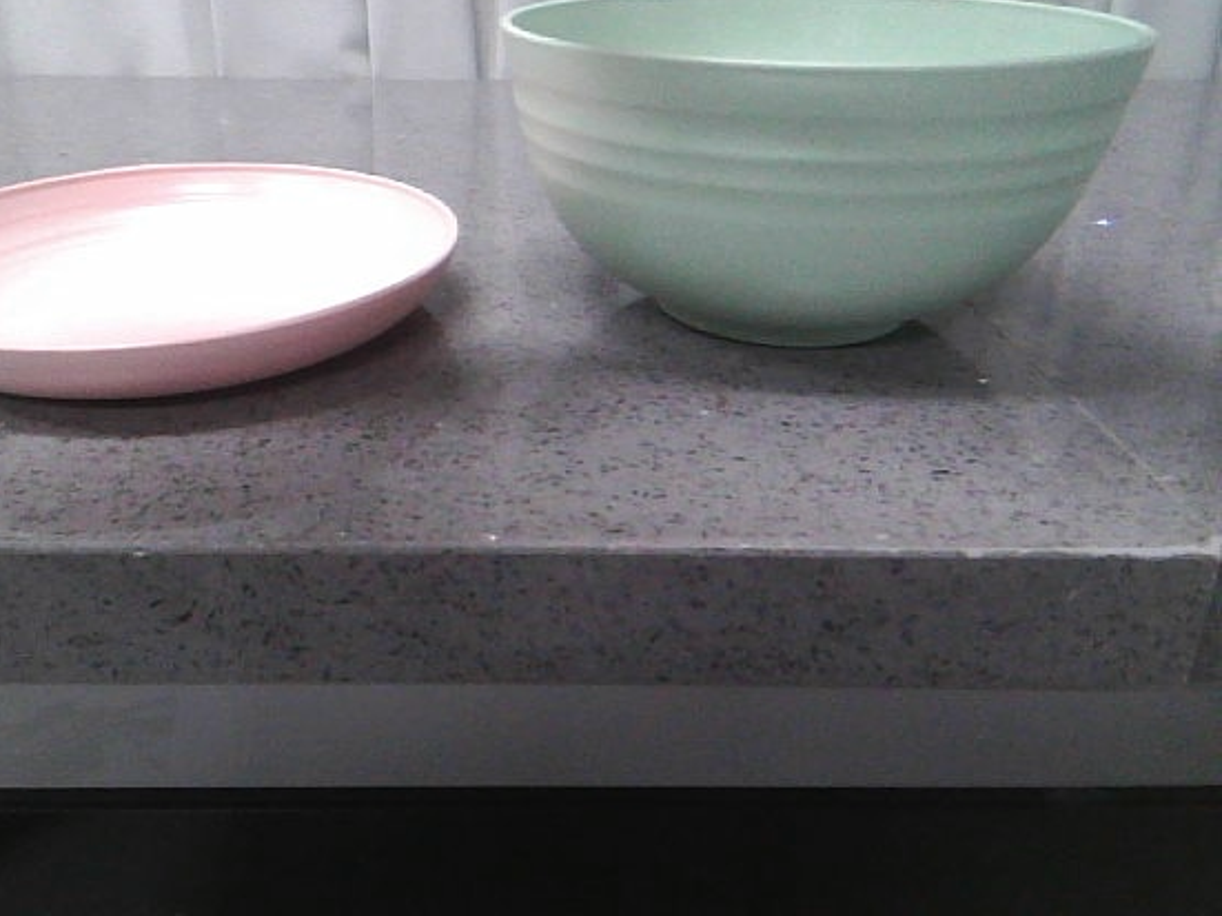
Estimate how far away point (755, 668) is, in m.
0.262
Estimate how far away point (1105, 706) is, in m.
0.293
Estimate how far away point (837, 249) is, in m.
0.292
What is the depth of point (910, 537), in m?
0.252
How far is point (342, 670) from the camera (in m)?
0.263
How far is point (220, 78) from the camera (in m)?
0.841
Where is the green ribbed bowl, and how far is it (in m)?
(770, 167), 0.281 m
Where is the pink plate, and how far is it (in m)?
(5, 291), 0.394 m
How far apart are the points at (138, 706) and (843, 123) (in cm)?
23.7
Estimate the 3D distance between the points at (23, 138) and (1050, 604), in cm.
83.7
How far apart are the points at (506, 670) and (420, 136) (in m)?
0.646
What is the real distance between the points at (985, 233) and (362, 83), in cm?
62.3
